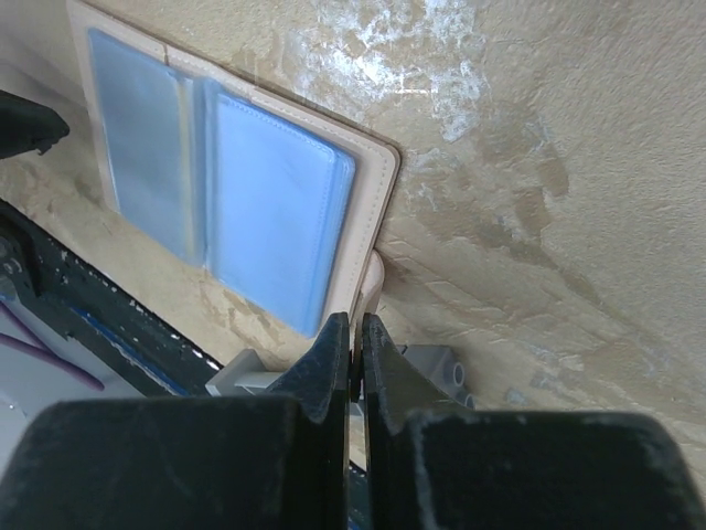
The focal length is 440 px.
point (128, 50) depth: 173 millimetres.
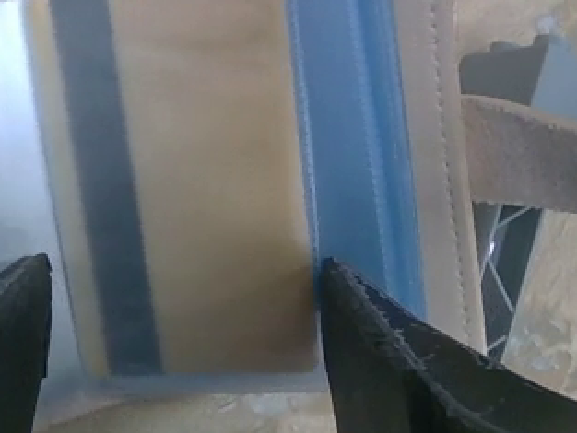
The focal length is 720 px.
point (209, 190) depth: 145 millimetres.
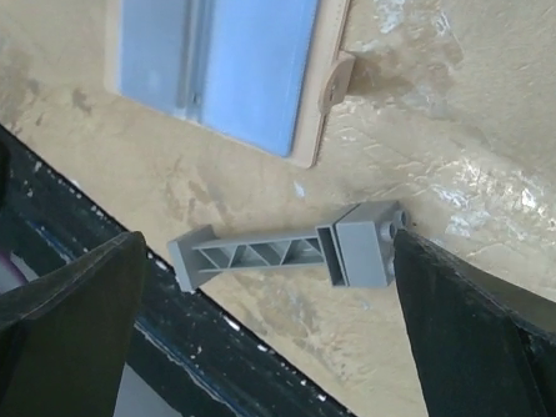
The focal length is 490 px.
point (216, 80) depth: 264 millimetres.
